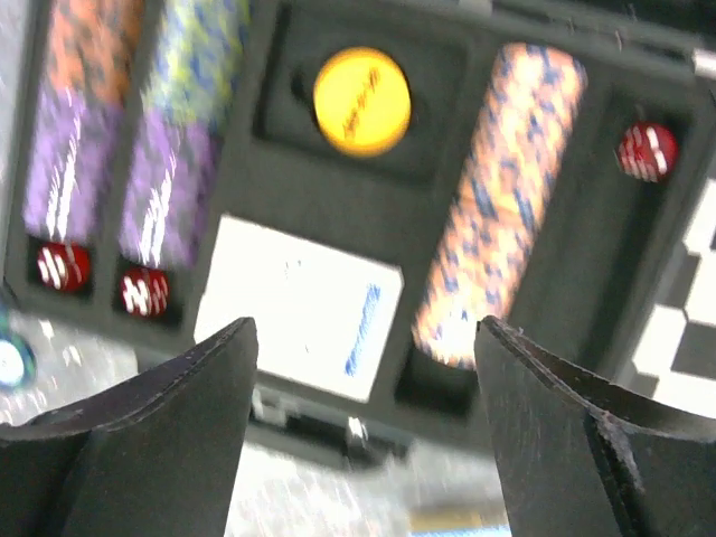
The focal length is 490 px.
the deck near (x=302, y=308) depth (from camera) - 9.4 inches
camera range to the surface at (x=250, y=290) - 9.4 inches
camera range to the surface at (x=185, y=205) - 9.2 inches
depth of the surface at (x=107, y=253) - 9.9 inches
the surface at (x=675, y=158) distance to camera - 8.5 inches
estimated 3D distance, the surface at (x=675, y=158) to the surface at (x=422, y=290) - 5.2 inches
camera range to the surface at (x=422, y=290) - 9.1 inches
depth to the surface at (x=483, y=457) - 9.7 inches
